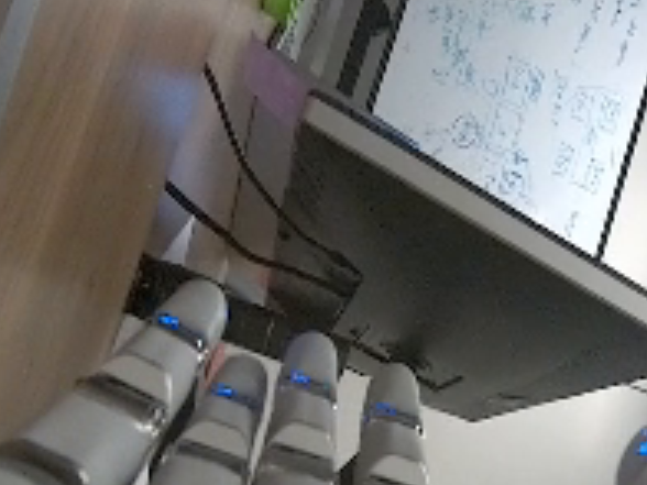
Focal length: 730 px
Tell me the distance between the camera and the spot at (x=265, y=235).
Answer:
74.7 cm
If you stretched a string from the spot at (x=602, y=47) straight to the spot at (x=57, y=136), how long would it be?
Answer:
215.7 cm
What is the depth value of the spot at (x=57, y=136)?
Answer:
34.5 cm
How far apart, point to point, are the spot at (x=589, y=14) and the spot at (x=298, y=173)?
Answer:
189.1 cm
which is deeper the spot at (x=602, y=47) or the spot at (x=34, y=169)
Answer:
The spot at (x=602, y=47)
